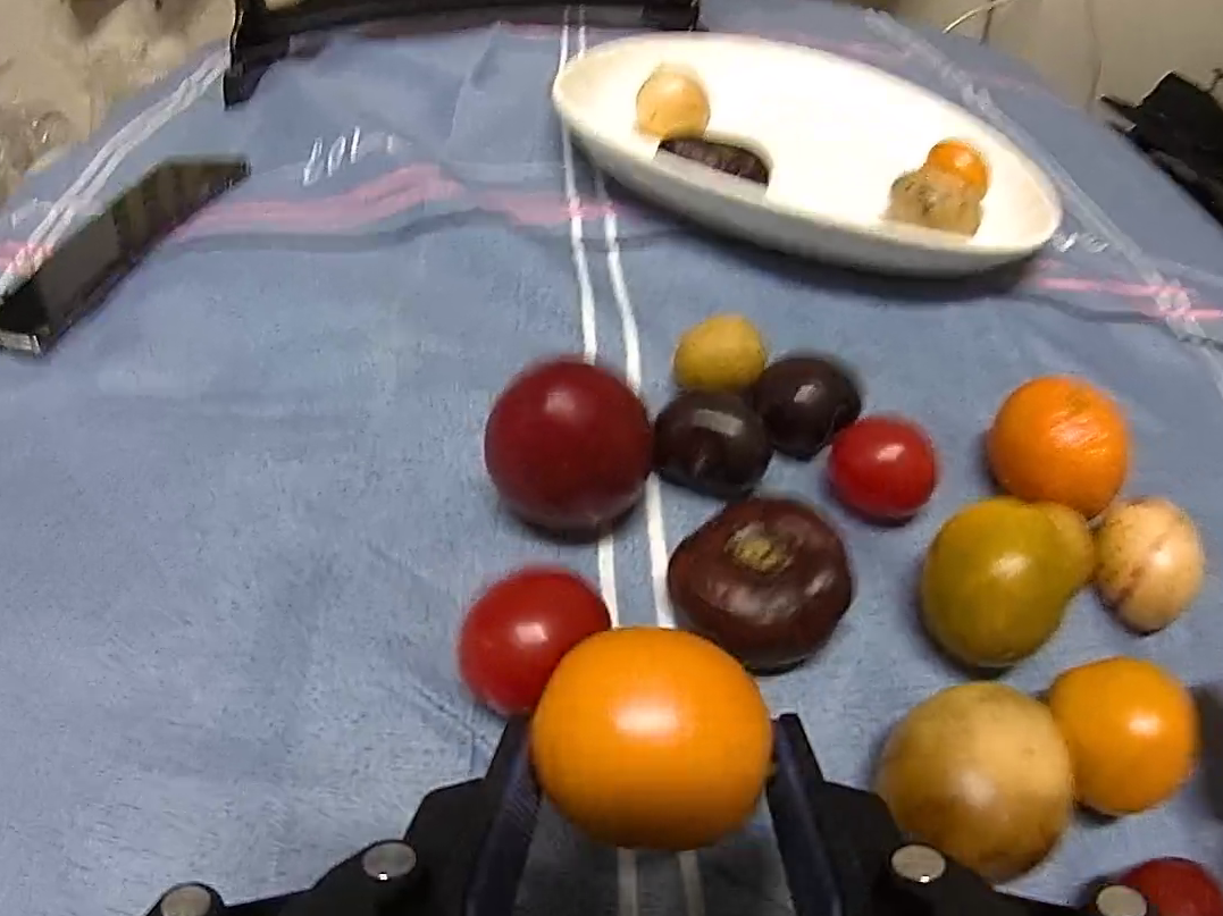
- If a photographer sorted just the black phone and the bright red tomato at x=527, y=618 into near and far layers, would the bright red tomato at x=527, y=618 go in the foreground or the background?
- the foreground
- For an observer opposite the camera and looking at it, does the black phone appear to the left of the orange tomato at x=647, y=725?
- no
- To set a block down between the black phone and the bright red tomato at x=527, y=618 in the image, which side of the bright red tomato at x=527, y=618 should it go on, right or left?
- left
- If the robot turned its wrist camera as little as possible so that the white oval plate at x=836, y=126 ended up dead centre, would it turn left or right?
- right
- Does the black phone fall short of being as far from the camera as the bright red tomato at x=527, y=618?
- no
